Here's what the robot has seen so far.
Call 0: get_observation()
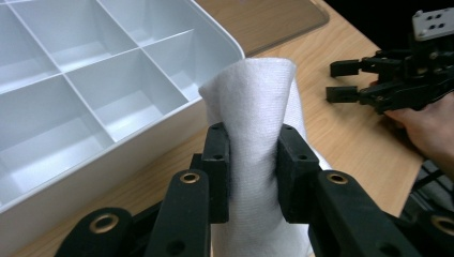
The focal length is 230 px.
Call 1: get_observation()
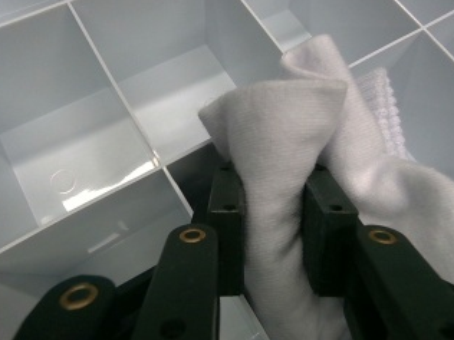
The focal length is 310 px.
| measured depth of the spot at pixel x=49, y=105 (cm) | 25 |
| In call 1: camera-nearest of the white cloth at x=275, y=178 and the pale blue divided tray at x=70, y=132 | white cloth |
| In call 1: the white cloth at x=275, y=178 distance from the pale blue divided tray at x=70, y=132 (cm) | 21 |
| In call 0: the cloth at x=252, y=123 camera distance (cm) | 9 |
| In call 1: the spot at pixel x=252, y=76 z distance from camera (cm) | 25 |
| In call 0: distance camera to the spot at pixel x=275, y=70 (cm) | 9 |
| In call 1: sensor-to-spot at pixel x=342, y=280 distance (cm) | 8 |
